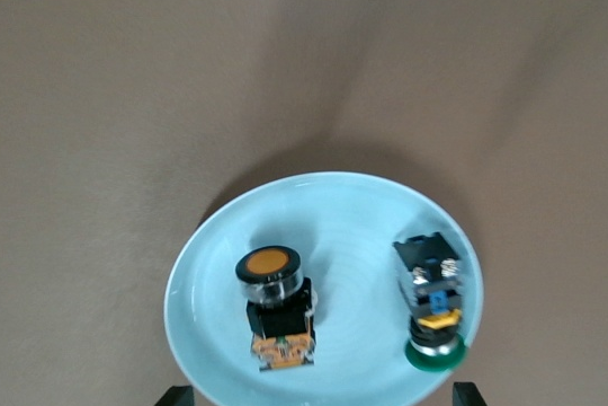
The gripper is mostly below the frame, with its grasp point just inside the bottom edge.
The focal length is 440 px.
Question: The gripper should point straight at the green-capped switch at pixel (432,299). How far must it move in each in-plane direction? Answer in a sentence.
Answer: Aligning the claw with the green-capped switch at pixel (432,299) in the gripper frame takes 0.053 m to the right and 0.017 m up.

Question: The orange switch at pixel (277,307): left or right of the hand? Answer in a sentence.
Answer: Horizontally, the orange switch at pixel (277,307) is offset from the gripper to the left.

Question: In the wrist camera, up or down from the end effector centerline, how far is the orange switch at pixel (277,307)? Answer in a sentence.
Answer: In the gripper's frame, the orange switch at pixel (277,307) sits relative to its pointing line, up or down, at 0.014 m up.

